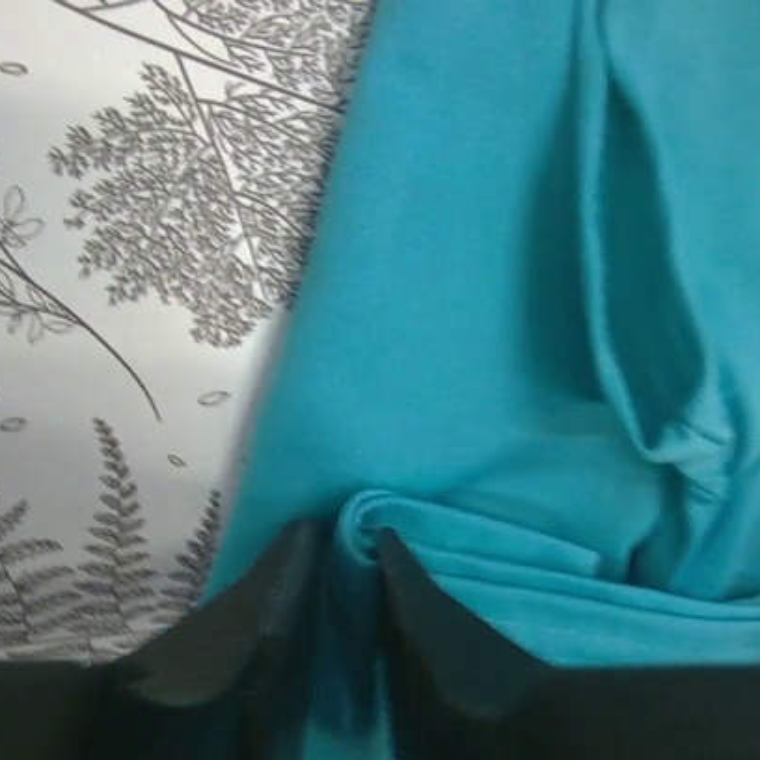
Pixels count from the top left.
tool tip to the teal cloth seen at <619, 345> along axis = 3 cm
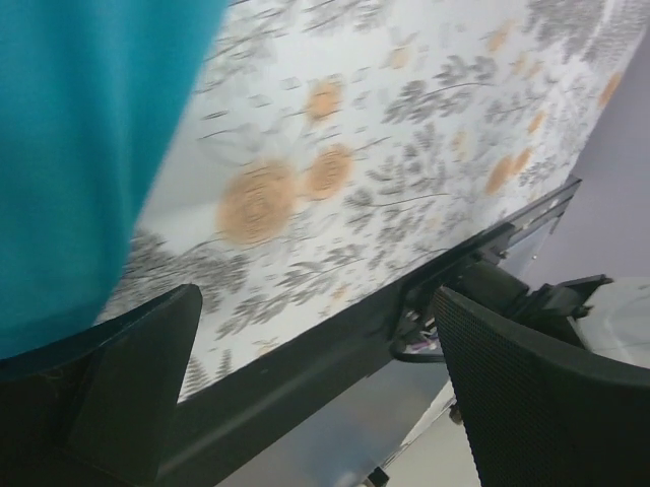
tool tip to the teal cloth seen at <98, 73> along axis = 2 cm
